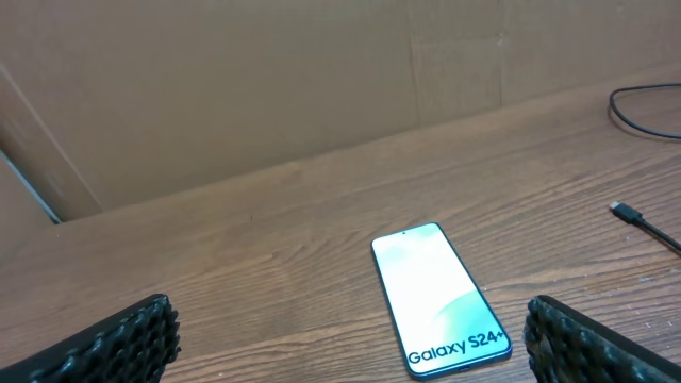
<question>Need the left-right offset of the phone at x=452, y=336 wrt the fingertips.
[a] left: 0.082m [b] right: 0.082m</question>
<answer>b</answer>
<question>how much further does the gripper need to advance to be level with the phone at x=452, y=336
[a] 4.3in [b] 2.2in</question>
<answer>a</answer>
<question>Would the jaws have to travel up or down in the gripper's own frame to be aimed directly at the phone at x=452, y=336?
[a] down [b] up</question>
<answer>a</answer>
